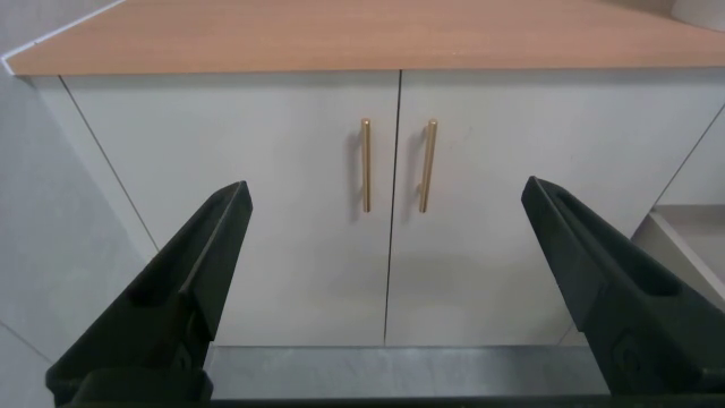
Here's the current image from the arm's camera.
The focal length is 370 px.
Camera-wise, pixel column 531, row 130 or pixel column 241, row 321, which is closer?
pixel column 531, row 130

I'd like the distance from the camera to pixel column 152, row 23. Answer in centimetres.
50.0 cm

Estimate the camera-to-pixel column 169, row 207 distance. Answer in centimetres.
54.7 cm

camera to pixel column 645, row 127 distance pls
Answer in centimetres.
46.4 cm

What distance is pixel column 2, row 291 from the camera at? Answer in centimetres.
39.2 cm

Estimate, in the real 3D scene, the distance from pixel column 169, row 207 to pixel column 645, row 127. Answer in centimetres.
66.0 cm

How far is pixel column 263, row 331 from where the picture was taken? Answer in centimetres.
81.5 cm

